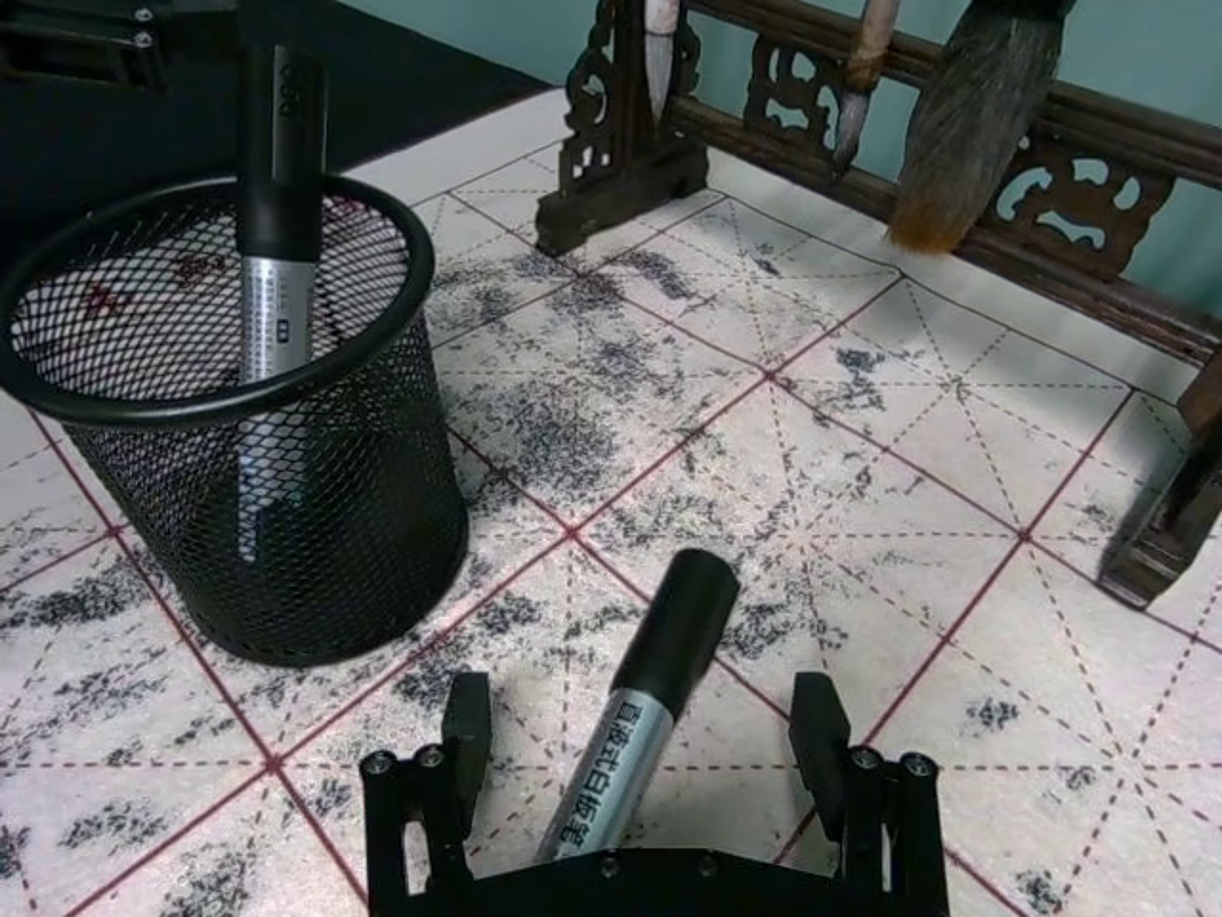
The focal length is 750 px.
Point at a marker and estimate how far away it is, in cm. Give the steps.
Position in the image: (669, 658)
Edges: (607, 698), (670, 730)
Size in pixels = √((670 − 607)² + (730 − 698)²) = 71 px
True size ≈ 1.7 cm
Distance = focal length × true size ÷ size in pixels = 750 × 1.7 ÷ 71 = 18.0 cm
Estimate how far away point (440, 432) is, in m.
0.194
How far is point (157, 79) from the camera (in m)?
0.203
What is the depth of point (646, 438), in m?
0.256
